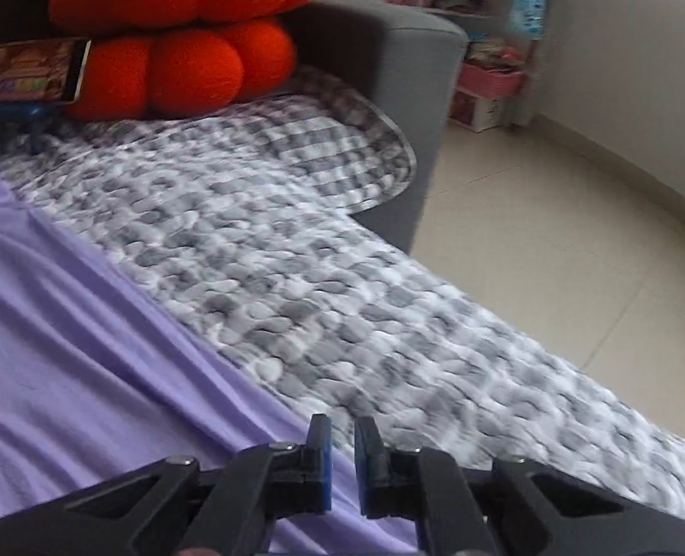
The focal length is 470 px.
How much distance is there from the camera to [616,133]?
160.9 centimetres

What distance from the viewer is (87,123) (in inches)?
18.93

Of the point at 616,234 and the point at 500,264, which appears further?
the point at 616,234

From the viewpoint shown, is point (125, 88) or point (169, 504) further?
point (125, 88)

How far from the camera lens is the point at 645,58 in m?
1.391

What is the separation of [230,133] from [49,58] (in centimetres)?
23.4

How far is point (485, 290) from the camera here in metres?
1.009

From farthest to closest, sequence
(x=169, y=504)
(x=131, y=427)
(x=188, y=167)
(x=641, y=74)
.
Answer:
(x=641, y=74) → (x=188, y=167) → (x=131, y=427) → (x=169, y=504)

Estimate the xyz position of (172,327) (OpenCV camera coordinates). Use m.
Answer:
(-0.093, 0.026, 0.245)

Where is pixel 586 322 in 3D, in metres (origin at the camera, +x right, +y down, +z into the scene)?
(0.551, 0.093, 0.960)

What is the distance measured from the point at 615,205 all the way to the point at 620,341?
74.9 centimetres

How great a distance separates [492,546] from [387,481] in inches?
1.49

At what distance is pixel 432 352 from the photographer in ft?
0.871

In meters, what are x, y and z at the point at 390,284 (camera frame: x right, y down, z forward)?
(0.032, 0.004, 0.315)

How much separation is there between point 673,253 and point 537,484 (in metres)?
1.617

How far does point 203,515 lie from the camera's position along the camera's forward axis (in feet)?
0.211

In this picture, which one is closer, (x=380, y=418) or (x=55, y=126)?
(x=380, y=418)

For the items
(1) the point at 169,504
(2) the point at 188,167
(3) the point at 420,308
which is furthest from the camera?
(2) the point at 188,167

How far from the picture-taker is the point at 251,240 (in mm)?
327

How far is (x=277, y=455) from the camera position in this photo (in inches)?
3.80

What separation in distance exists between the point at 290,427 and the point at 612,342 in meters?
0.951

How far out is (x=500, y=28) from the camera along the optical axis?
1582 mm

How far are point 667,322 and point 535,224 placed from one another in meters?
0.469
